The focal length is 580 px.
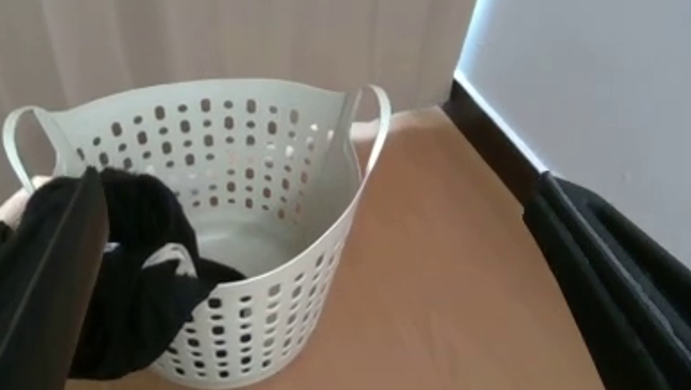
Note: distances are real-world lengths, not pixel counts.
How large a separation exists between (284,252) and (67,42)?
0.482 meters

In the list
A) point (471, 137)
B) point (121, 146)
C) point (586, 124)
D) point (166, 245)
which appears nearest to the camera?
point (166, 245)

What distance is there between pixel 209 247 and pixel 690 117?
2.462ft

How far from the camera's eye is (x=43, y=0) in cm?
80.3

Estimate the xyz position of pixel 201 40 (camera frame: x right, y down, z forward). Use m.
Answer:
(-0.243, -0.259, 0.963)

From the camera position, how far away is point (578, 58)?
1.017 metres

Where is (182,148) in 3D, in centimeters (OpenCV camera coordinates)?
(-25.6, -7.4, 88.5)

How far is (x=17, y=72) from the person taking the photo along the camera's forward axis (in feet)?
2.834

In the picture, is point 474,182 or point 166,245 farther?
point 474,182

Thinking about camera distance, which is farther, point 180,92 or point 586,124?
point 586,124

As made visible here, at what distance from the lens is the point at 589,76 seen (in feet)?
3.284

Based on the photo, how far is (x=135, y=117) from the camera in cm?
81.2

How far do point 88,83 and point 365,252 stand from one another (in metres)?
0.554

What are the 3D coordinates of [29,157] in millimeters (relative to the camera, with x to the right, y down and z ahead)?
(-566, -70, 983)

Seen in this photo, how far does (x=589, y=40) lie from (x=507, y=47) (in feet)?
0.643

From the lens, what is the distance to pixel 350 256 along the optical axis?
1.040 metres

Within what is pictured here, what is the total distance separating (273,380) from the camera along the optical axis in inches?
33.76

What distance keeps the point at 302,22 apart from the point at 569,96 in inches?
18.70

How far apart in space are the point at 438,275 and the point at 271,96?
0.432 metres

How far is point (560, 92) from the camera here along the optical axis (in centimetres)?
106.4

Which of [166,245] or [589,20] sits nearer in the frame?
[166,245]

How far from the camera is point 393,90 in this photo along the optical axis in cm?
125.2

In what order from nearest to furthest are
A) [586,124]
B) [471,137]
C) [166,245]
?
1. [166,245]
2. [586,124]
3. [471,137]
